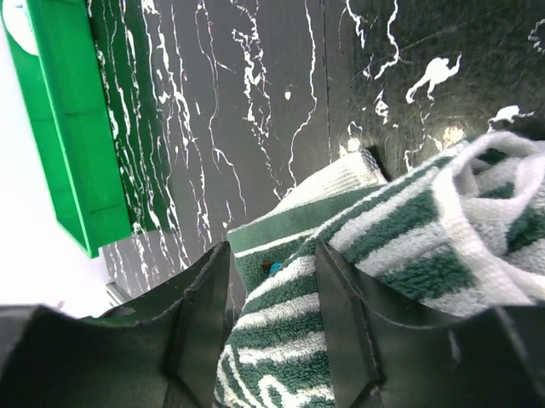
**Is the towel seen at [409, 229] in front of point [175, 301], as seen from the camera? True or false?**
false

**Camera-to-point [139, 174] range? Report lengths in cm.**
39.8

**Going by depth from the camera, is point [176, 177] the nearer one relative to point [316, 185]? True or false?**
false

